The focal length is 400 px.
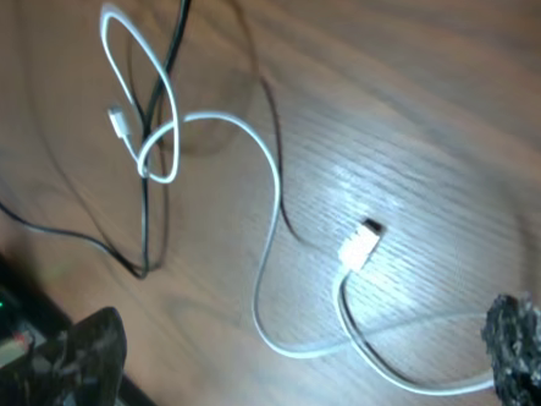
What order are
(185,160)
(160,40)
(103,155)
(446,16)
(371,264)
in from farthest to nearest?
(103,155)
(185,160)
(160,40)
(371,264)
(446,16)

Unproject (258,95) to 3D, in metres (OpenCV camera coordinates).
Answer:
(-0.006, -0.059, 0.220)

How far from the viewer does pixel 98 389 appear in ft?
0.284

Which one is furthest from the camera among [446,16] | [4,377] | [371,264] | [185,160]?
[185,160]

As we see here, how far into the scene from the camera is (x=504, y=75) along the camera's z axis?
0.149m

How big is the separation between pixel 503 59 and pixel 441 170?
52mm

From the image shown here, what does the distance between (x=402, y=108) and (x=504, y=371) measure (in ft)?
0.403

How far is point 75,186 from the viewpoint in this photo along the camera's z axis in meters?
0.373

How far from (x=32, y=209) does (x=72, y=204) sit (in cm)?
9.1

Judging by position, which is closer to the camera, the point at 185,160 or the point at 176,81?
the point at 176,81

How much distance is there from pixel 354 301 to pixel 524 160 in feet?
0.396

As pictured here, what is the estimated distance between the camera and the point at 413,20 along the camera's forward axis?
0.527 ft

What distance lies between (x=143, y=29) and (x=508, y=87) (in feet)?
0.697

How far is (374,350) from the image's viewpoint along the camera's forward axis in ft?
0.777

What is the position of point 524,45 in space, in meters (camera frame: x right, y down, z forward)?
(0.096, -0.059, 0.142)

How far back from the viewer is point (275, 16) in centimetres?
19.7

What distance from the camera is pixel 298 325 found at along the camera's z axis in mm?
268

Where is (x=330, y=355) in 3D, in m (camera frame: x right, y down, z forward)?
(0.040, 0.100, 0.260)

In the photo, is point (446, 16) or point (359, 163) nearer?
point (446, 16)

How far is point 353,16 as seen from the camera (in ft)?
0.573

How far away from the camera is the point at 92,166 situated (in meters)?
0.345

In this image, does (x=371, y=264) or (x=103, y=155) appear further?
(x=103, y=155)

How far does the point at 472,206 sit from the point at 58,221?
1.296 feet
